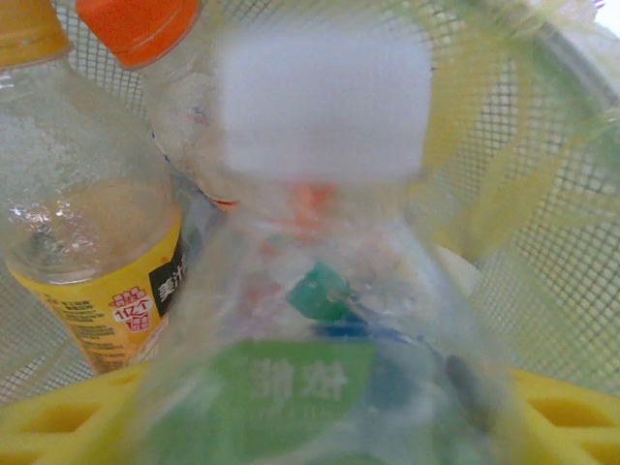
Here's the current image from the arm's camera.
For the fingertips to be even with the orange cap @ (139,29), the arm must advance 5.0 centimetres.
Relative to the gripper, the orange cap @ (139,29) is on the left.
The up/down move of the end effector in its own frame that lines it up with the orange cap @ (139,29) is 7.7 centimetres up.
